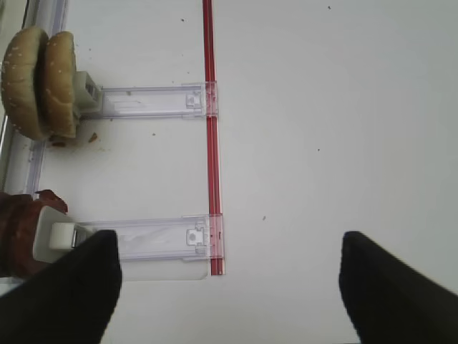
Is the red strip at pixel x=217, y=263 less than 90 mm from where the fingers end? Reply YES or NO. NO
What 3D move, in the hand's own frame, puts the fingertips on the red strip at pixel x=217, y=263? 11 mm left, then 117 mm down, then 148 mm forward
